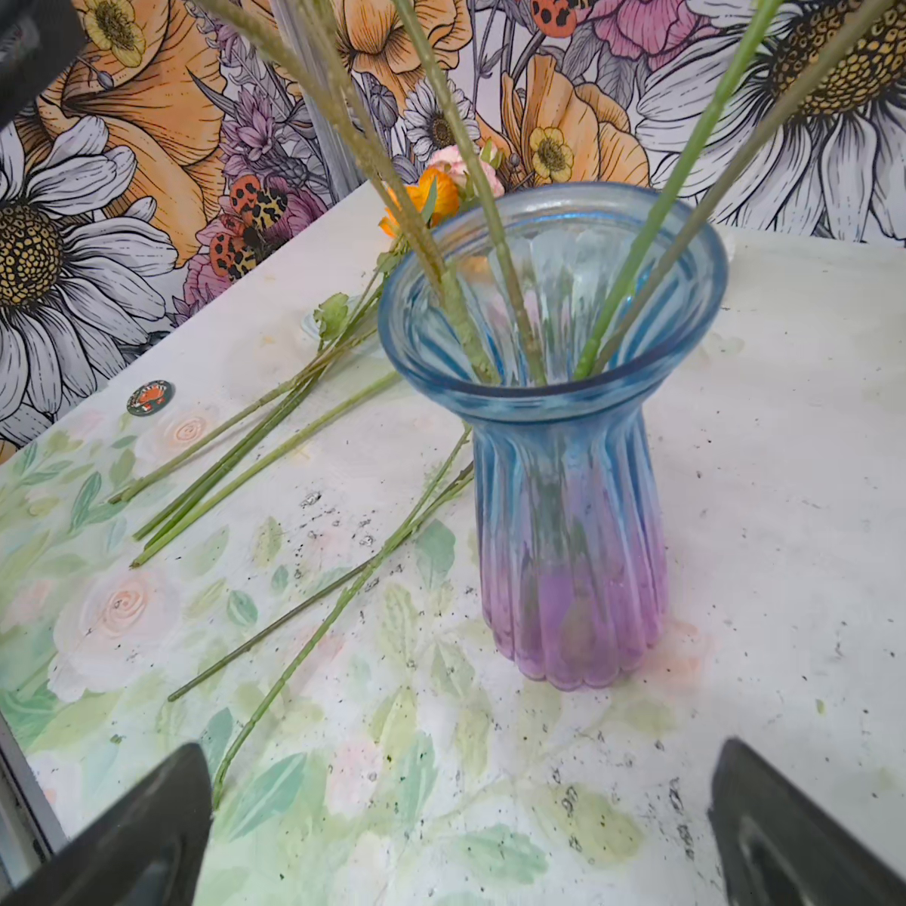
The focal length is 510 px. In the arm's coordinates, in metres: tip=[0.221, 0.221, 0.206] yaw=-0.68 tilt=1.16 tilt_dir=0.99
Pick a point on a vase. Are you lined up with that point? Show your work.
Vase: pixel (572, 542)
Where the gripper would land, going straight down: (545, 860)
Error right in the picture ≈ 0.032 m
Error up in the picture ≈ 0.085 m
Picture right, in the arm's axes = (cos(yaw), sin(yaw)) = (cos(-0.68), sin(-0.68)) = (0.778, -0.629)
Picture up, in the arm's axes = (-sin(yaw), cos(yaw)) = (0.629, 0.778)
Move = error right · picture right + error up · picture up = 0.032 · (0.778, -0.629) + 0.085 · (0.629, 0.778) = (0.078, 0.046) m
New position = tip + move = (0.221, 0.221) + (0.078, 0.046) = (0.299, 0.267) m
Distance to move = √(0.078² + 0.046²) = 0.091 m
Lined up (within 0.02 m)? 0.091 ≥ 0.02, so no
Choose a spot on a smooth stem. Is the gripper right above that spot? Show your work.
Smooth stem: pixel (667, 259)
Where the gripper would land, going straight down: (545, 860)
Error right in the picture ≈ 0.067 m
Error up in the picture ≈ 0.120 m
Picture right, in the arm's axes = (cos(yaw), sin(yaw)) = (cos(-0.68), sin(-0.68)) = (0.778, -0.629)
Picture up, in the arm's axes = (-sin(yaw), cos(yaw)) = (0.629, 0.778)
Move = error right · picture right + error up · picture up = 0.067 · (0.778, -0.629) + 0.120 · (0.629, 0.778) = (0.128, 0.051) m
New position = tip + move = (0.221, 0.221) + (0.128, 0.051) = (0.349, 0.272) m
Distance to move = √(0.128² + 0.051²) = 0.138 m
Lined up (within 0.02 m)? 0.138 ≥ 0.02, so no
